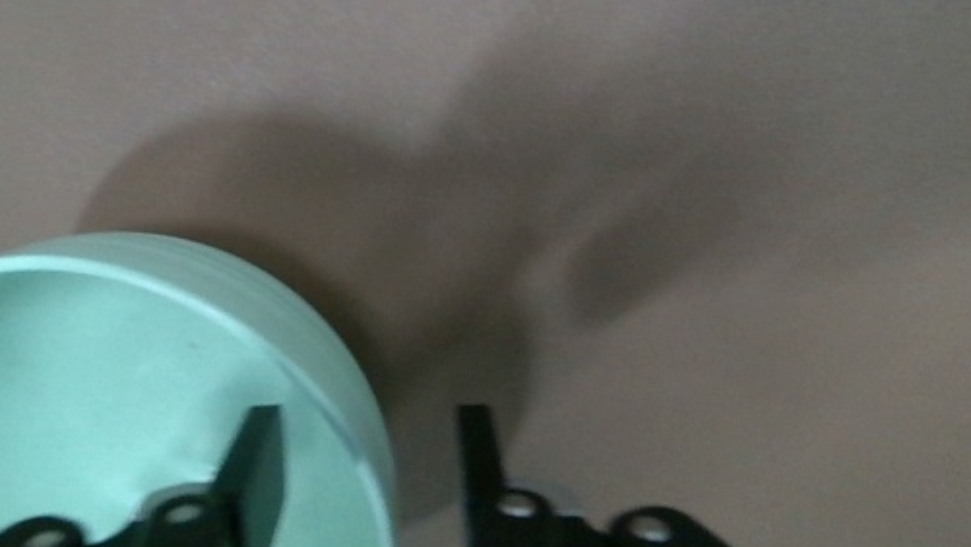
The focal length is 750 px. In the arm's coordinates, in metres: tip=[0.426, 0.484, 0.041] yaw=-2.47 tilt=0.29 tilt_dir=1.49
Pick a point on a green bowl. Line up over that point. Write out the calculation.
Green bowl: pixel (72, 377)
Going straight down, the gripper lands at: (378, 418)
Error right in the picture ≈ -0.079 m
Error up in the picture ≈ 0.002 m
Picture right, in the arm's axes = (cos(yaw), sin(yaw)) = (cos(-2.47), sin(-2.47)) = (-0.783, -0.622)
Picture up, in the arm's axes = (-sin(yaw), cos(yaw)) = (0.622, -0.783)
Move = error right × picture right + error up × picture up = -0.079 × (-0.783, -0.622) + 0.002 × (0.622, -0.783) = (0.063, 0.048) m
Goal = tip + move = (0.426, 0.484) + (0.063, 0.048) = (0.489, 0.532) m
Distance to move = √(0.063² + 0.048²) = 0.079 m
Already lined up (within 0.02 m)? 0.079 ≥ 0.02, so no
